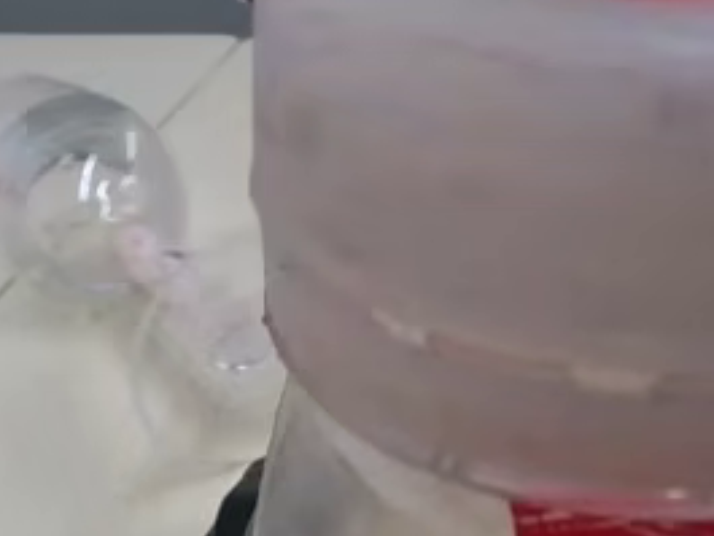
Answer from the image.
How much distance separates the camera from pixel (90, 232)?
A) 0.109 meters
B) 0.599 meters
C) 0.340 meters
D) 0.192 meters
C) 0.340 meters
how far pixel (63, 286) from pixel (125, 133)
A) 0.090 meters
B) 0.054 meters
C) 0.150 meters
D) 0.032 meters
B) 0.054 meters
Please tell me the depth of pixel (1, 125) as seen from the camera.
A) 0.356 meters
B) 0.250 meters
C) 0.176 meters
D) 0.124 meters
A) 0.356 meters
